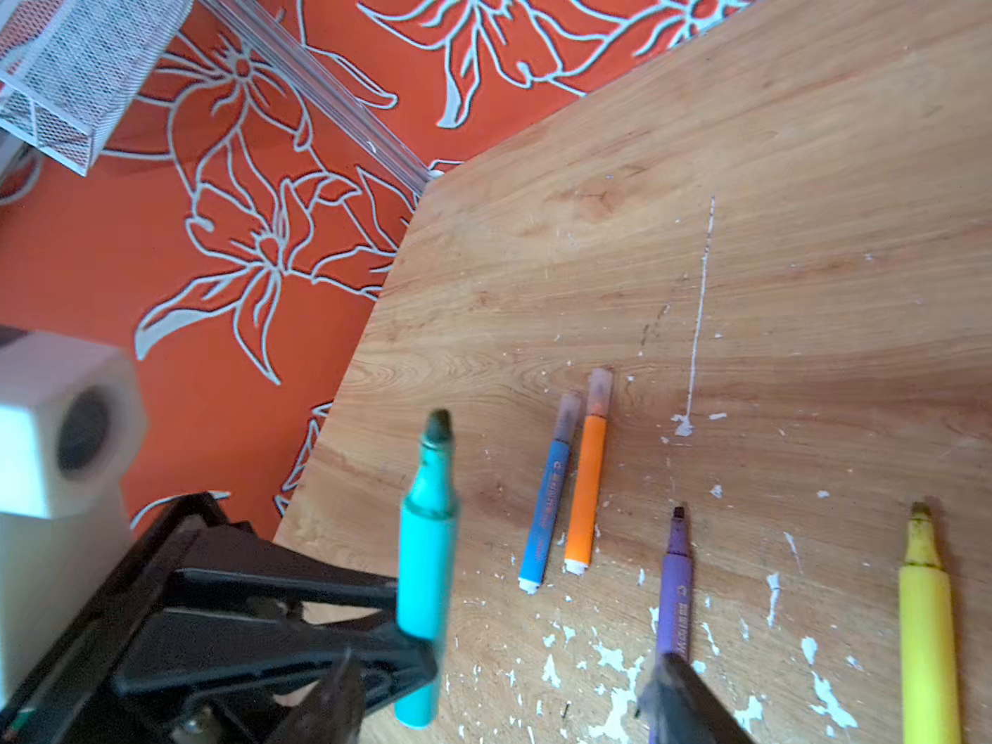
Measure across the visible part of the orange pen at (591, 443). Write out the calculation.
Physical span ≈ 13.5 cm
Edge pixels: (575, 573), (601, 368)
Span in the image = √((601 - 575)² + (573 - 368)²) = 207 px
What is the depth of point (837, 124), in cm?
30.0
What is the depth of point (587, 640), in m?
0.28
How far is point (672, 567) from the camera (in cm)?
25.1
